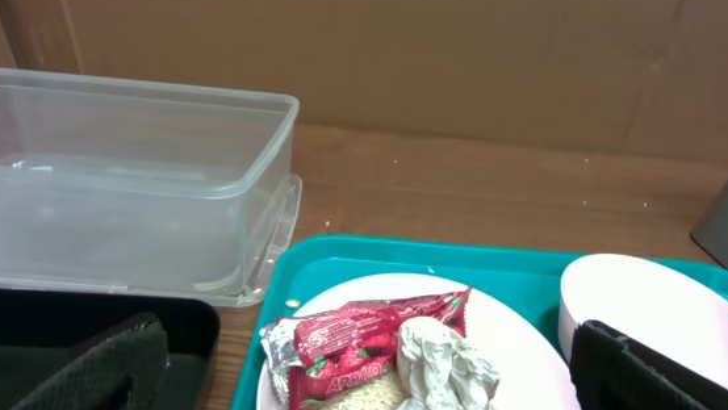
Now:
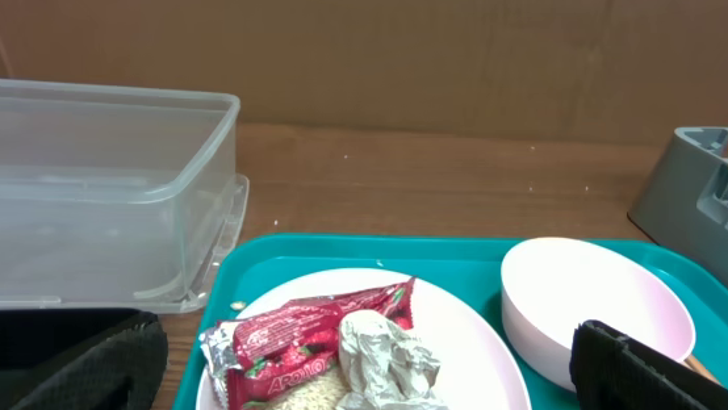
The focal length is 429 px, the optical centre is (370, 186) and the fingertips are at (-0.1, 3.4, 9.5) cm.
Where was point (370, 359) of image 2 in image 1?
[432, 366]
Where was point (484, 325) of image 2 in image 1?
[541, 339]
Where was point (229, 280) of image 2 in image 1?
[284, 278]
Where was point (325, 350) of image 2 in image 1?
[381, 354]
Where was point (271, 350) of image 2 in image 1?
[330, 350]
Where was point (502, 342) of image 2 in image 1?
[559, 357]
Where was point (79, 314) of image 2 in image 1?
[138, 301]
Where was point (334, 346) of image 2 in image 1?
[391, 350]
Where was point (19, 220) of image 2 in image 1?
[95, 208]
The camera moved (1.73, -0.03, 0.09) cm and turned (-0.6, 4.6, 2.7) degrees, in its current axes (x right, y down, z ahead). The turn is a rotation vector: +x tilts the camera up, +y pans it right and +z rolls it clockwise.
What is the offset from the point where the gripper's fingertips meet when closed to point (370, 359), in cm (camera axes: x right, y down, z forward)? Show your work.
In image 1: (432, 366)
Lens distortion: small
With the camera's turn undone = (432, 366) rotated by (0.6, -4.6, -2.7) degrees = (405, 357)
Disparity in x = 405 - 370 = 35 px
Pixels from centre = 405 - 370 = 35 px
Depth = (focal length × move right - pixels from centre × move ahead) / disparity = (429 × 1.73 - 35 × 0.09) / 35 = (742.17 - 3.15) / 35 = 739.02 / 35 = 21.1 cm
Right of the camera = (x - centre x) × depth / focal length = (370 - 370) × 21.1 / 429 = 0.0 cm
Down from the camera = (y - centre y) × depth / focal length = (359 - 186) × 21.1 / 429 = 8.5 cm
From the fingertips = (right, down, depth) - fingertips = (0.0, 8.5, 21.1) - (-0.1, 3.4, 9.5) = (0.1, 5.1, 11.6) cm
Would the fingertips close on that exact spot? no
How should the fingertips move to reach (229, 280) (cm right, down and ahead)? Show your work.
In image 1: (284, 278)
Lens distortion: small
With the camera's turn undone = (284, 278) rotated by (0.6, -4.6, -2.7) degrees = (252, 280)
Disparity in x = 252 - 229 = 23 px
Pixels from centre = 252 - 370 = -118 px
Depth = (focal length × move right - pixels from centre × move ahead) / disparity = (429 × 1.73 - (-118) × 0.09) / 23 = (742.17 - (-10.62)) / 23 = 752.79 / 23 = 32.7 cm
Right of the camera = (x - centre x) × depth / focal length = (229 - 370) × 32.7 / 429 = -10.7 cm
Down from the camera = (y - centre y) × depth / focal length = (280 - 186) × 32.7 / 429 = 7.2 cm
From the fingertips = (right, down, depth) - fingertips = (-10.7, 7.2, 32.7) - (-0.1, 3.4, 9.5) = (-10.6, 3.8, 23.2) cm
Would the fingertips close on that exact spot? no
